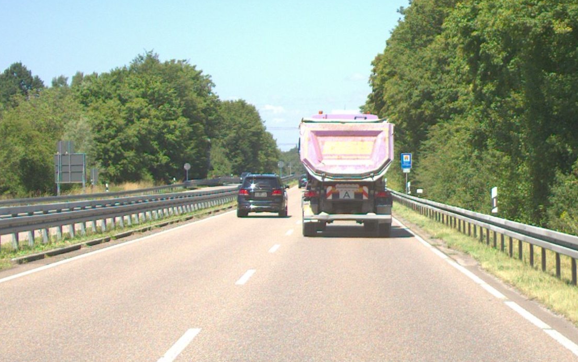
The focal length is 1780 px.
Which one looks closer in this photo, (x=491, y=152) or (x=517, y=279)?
(x=517, y=279)

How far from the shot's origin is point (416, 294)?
24188mm

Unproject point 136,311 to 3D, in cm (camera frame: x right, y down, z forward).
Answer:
(-175, 150, 2058)

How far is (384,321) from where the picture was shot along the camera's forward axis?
19519mm

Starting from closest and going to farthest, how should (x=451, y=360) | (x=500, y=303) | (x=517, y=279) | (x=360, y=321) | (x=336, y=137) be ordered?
(x=451, y=360) → (x=360, y=321) → (x=500, y=303) → (x=517, y=279) → (x=336, y=137)

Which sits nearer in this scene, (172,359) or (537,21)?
(172,359)

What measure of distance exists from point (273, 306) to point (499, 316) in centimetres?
305

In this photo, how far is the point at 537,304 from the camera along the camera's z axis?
72.2ft

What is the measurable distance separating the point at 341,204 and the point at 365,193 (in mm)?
741

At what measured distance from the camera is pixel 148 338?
1742 centimetres

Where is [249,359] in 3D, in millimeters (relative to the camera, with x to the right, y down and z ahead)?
(-346, 1537, 15507)

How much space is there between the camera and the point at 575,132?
49271 mm

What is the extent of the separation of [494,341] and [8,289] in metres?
10.0

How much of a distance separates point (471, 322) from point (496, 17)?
33.7m

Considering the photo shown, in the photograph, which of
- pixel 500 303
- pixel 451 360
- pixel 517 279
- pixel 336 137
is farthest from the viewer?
pixel 336 137

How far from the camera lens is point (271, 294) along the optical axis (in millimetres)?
23992

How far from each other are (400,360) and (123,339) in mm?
3337

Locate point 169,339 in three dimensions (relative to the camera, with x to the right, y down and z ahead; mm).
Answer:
(-1165, 1529, 17395)

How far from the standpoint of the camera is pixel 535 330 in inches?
722

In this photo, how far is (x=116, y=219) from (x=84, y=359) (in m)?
34.8

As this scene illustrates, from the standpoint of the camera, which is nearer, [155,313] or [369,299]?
[155,313]

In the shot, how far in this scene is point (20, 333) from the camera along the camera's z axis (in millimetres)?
18211

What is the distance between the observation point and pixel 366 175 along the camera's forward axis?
46.6 m
